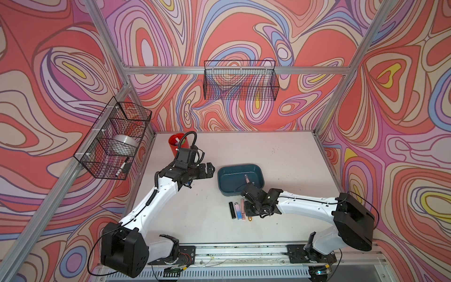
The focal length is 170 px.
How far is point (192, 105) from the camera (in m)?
1.106
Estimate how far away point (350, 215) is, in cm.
49.4
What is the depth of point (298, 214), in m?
0.544
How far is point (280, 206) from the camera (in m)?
0.571
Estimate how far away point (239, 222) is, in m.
0.846
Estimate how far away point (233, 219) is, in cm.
84.7
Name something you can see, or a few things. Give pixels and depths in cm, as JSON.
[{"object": "black lipstick tube", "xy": [232, 212], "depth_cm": 85.8}, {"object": "aluminium base rail", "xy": [294, 258], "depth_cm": 71.6}]
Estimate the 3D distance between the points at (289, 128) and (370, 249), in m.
0.930
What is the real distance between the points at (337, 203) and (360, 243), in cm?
10.1
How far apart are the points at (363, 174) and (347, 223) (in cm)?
55.5
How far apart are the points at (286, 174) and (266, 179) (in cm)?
12.8
